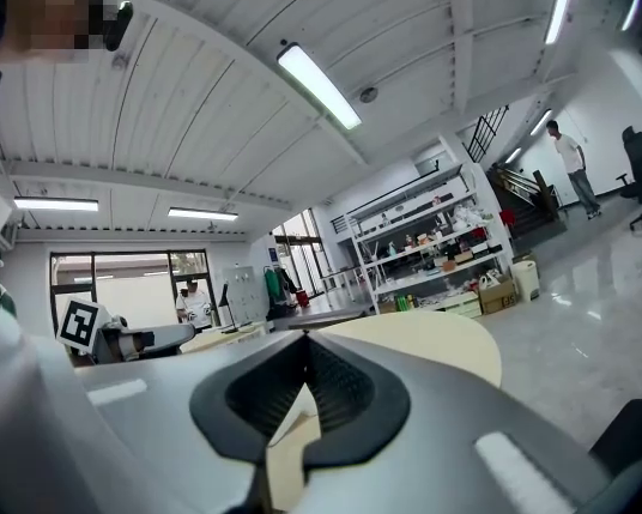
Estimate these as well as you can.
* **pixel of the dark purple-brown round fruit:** no dark purple-brown round fruit in this image
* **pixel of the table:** (436, 343)
